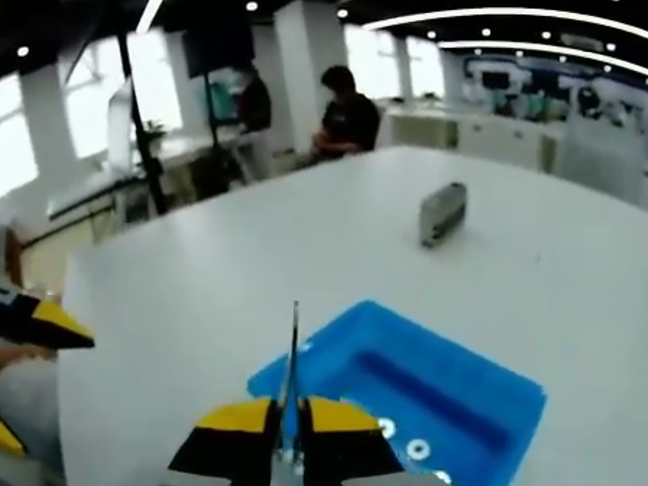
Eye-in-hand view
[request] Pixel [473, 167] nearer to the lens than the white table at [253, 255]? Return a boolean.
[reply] False
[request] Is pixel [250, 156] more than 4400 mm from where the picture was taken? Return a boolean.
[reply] False
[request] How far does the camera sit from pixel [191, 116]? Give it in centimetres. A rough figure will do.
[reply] 367 cm.
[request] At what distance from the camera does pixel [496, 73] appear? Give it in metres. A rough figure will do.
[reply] 3.83 m.
